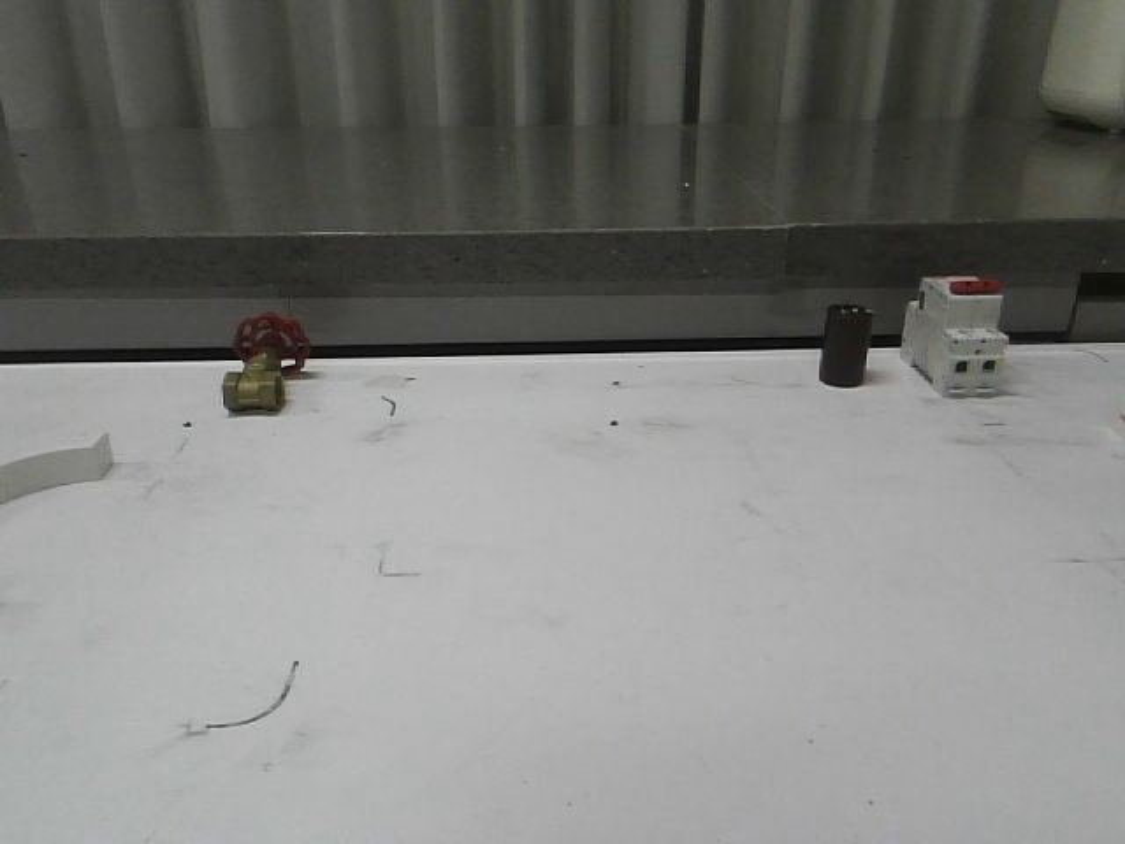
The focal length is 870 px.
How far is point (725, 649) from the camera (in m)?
0.353
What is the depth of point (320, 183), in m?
1.338
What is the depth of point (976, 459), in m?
0.495
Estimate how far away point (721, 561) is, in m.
0.409
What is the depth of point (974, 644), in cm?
35.4
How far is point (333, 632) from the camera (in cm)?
36.6
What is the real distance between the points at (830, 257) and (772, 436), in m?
0.176
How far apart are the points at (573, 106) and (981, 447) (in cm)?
89.7
